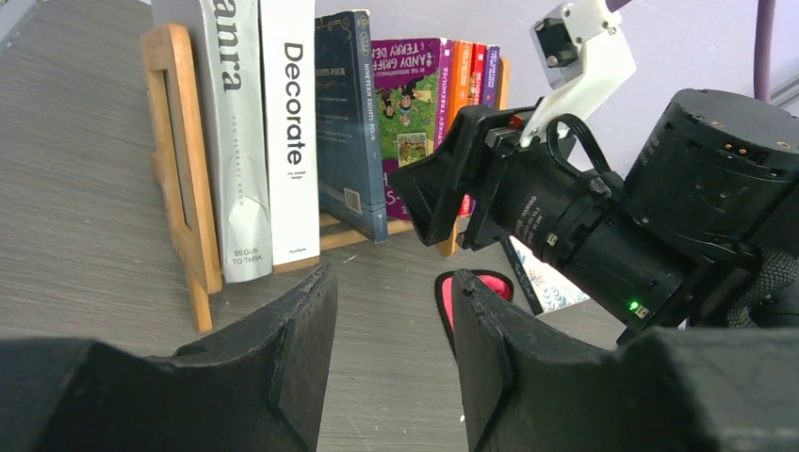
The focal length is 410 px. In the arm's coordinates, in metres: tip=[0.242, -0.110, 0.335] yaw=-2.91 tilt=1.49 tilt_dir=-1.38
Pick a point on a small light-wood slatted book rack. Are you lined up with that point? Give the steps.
Small light-wood slatted book rack: at (189, 190)
Going straight down, the gripper lands at: (235, 419)
Gap right in the picture ≈ -0.088 m
Gap up in the picture ≈ 0.122 m
Picture right, in the arm's axes = (cos(yaw), sin(yaw)) = (cos(-2.91), sin(-2.91)) = (-0.973, -0.230)
Picture up, in the arm's axes = (-sin(yaw), cos(yaw)) = (0.230, -0.973)
Move = gap right × picture right + gap up × picture up = -0.088 × (-0.973, -0.230) + 0.122 × (0.230, -0.973) = (0.114, -0.098) m
New position = tip + move = (0.242, -0.110) + (0.114, -0.098) = (0.356, -0.208) m
Length of the move = √(0.114² + (-0.098)²) = 0.150 m
Lined up (within 0.02 m)? 0.150 ≥ 0.02, so no
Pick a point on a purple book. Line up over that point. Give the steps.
Purple book: at (412, 63)
Going straight down, the gripper lands at: (235, 419)
Gap right in the picture ≈ 0.067 m
Gap up in the picture ≈ 0.312 m
Picture right, in the arm's axes = (cos(yaw), sin(yaw)) = (cos(-2.91), sin(-2.91)) = (-0.973, -0.230)
Picture up, in the arm's axes = (-sin(yaw), cos(yaw)) = (0.230, -0.973)
Move = gap right × picture right + gap up × picture up = 0.067 × (-0.973, -0.230) + 0.312 × (0.230, -0.973) = (0.007, -0.319) m
New position = tip + move = (0.242, -0.110) + (0.007, -0.319) = (0.249, -0.429) m
Length of the move = √(0.007² + (-0.319)²) = 0.319 m
Lined up before the move (within 0.02 m)? 0.319 ≥ 0.02, so no
